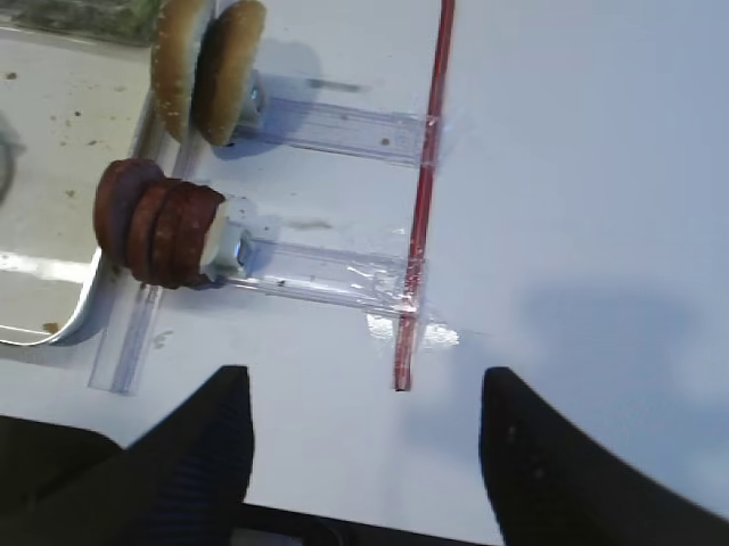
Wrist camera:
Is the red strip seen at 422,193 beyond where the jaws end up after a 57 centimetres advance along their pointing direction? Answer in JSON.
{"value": false}
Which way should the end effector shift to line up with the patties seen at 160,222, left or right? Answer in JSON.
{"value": "left"}
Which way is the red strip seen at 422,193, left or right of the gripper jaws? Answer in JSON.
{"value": "right"}
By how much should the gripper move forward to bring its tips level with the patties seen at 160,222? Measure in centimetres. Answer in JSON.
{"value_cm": 19.8}
